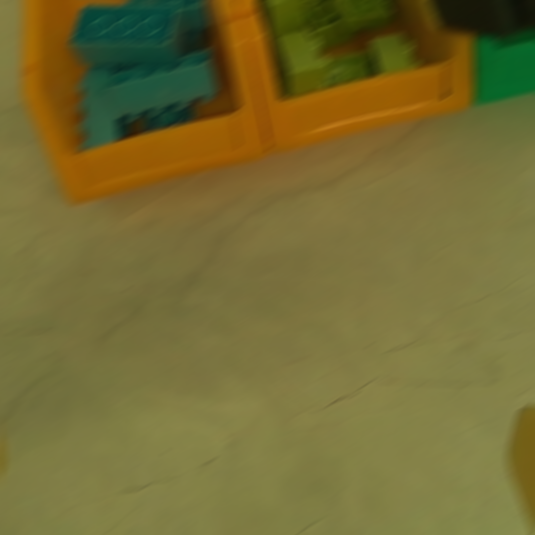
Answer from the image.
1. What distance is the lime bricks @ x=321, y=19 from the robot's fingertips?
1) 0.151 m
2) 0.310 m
2
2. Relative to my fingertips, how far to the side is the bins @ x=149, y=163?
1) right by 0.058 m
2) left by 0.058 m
2
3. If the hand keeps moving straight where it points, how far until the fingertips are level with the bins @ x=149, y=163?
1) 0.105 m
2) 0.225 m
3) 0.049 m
2
